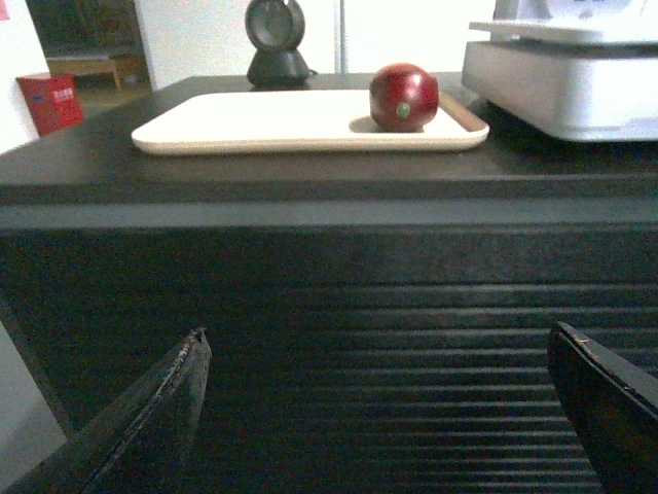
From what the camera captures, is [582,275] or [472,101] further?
[472,101]

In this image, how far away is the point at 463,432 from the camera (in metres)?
0.39

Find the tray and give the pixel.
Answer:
[258, 124]

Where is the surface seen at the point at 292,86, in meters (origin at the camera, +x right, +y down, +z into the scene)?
(-0.071, -0.260, 0.634)

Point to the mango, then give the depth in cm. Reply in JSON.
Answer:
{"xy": [403, 98], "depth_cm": 34.2}

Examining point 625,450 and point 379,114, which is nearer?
point 625,450

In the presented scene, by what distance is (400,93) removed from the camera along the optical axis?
0.34m

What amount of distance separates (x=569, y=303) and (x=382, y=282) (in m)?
0.15

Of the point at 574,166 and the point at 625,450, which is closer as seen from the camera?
the point at 625,450

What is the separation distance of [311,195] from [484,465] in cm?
33.1

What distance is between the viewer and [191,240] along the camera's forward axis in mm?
305

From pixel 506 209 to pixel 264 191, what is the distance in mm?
170

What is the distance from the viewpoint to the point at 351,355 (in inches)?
13.77

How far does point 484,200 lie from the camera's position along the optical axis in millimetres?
289

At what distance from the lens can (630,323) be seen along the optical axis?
12.89 inches

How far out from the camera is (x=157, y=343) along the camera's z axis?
0.35m

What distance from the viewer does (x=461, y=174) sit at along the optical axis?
0.949 feet

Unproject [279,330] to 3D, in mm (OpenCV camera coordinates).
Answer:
(-48, 61, 336)

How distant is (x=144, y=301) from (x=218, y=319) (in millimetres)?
61
